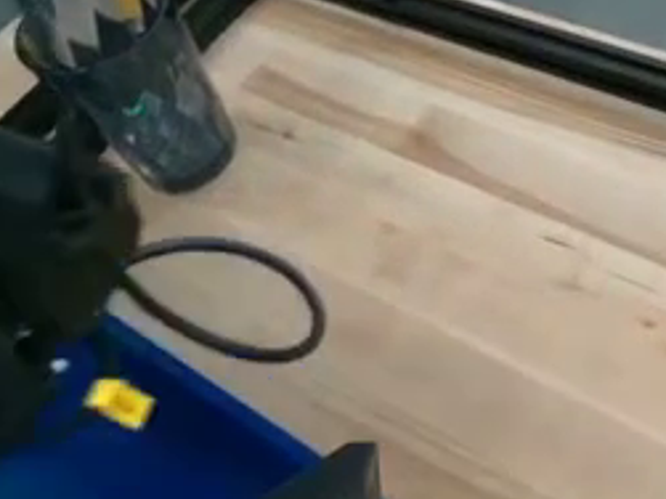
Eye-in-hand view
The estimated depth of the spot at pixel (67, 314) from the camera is 31.9 cm.
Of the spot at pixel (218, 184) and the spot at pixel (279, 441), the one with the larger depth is the spot at pixel (218, 184).
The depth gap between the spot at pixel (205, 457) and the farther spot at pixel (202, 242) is 9.4 cm.
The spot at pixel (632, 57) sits 50.6 cm from the camera.
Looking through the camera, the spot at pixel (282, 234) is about 53.3 cm away.
